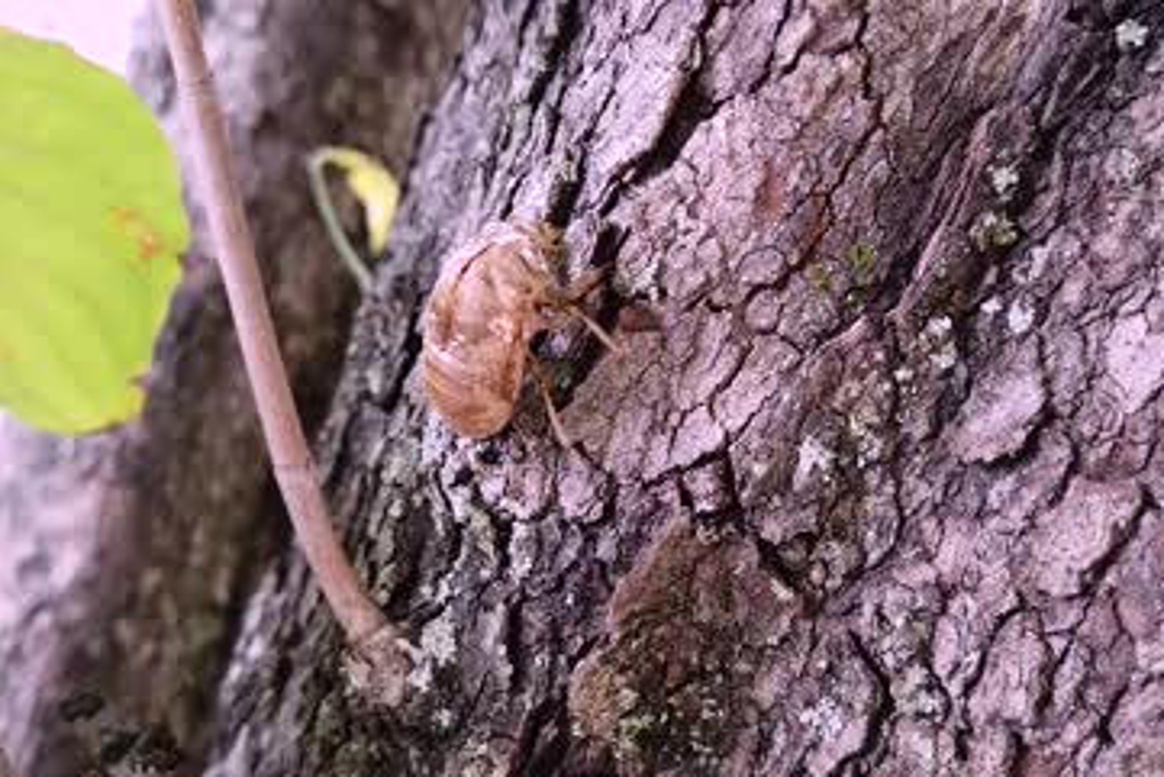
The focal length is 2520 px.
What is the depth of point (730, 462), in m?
0.293
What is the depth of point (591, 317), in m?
0.300
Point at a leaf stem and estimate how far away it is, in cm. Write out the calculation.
Pixel: (333, 220)
Edges: (311, 156), (362, 291)
Apparent size = √((362 − 311)² + (291 − 156)²) = 144 px
Real size ≈ 2.3 cm
Distance = focal length × real size ÷ apparent size = 2520 × 2.3 ÷ 144 = 40.2 cm
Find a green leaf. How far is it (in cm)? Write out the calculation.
Pixel: (369, 191)
Edges: (349, 149), (385, 246)
Apparent size = √((385 − 349)² + (246 − 149)²) = 103 px
Real size ≈ 1.7 cm
Distance = focal length × real size ÷ apparent size = 2520 × 1.7 ÷ 103 = 41.6 cm
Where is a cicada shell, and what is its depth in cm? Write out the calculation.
Pixel: (488, 324)
Edges: (453, 427), (520, 227)
Apparent size = √((520 − 453)² + (427 − 227)²) = 211 px
Real size ≈ 2.5 cm
Distance = focal length × real size ÷ apparent size = 2520 × 2.5 ÷ 211 = 29.9 cm
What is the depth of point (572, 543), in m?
0.302
